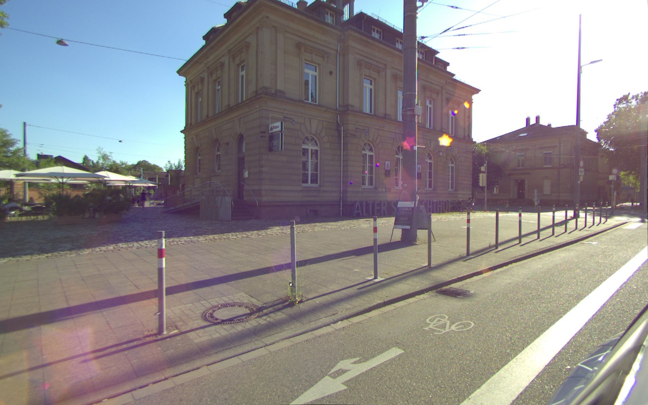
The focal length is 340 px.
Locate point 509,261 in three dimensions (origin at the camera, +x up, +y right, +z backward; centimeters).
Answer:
(-139, 439, -777)

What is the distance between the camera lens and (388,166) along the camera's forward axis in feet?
69.8

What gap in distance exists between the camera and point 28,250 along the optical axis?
838 centimetres

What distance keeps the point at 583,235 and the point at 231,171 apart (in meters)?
16.4

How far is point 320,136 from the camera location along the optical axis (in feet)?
60.7

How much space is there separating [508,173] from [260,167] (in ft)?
160

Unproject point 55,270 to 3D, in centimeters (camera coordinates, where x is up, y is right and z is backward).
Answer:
(-132, -508, -645)

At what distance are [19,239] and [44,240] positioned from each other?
1.17 metres

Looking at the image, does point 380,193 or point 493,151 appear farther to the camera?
point 493,151

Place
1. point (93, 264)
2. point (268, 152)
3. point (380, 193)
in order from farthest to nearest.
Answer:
point (380, 193), point (268, 152), point (93, 264)

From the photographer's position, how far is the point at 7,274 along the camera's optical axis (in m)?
6.04

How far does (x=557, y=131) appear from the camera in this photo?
4748 centimetres

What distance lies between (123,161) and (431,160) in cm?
4440

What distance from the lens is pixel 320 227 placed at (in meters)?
13.1

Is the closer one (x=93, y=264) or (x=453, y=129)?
(x=93, y=264)

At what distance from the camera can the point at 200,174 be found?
895 inches

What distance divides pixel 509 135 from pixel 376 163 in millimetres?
42839

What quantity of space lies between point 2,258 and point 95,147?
219 feet

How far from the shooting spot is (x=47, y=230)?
43.2 feet

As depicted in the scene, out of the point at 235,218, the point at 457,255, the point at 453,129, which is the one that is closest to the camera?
the point at 457,255

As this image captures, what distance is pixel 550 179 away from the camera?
48431 mm

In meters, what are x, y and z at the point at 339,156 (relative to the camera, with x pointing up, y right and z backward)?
(2.33, 1.16, -19.32)

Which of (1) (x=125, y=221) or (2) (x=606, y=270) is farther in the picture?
(1) (x=125, y=221)
